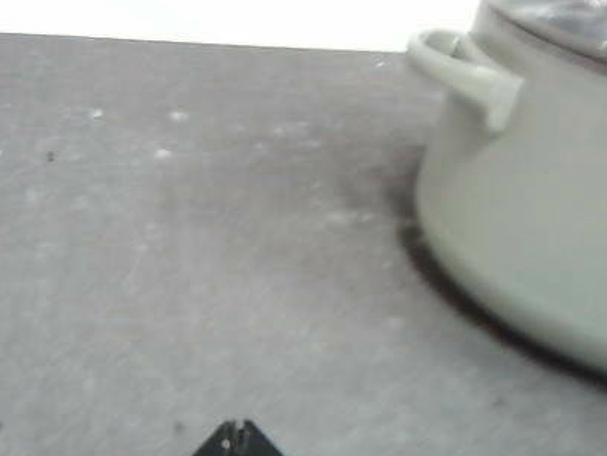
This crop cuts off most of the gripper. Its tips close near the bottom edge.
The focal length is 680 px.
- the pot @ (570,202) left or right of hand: right
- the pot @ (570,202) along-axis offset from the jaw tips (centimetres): 16.9
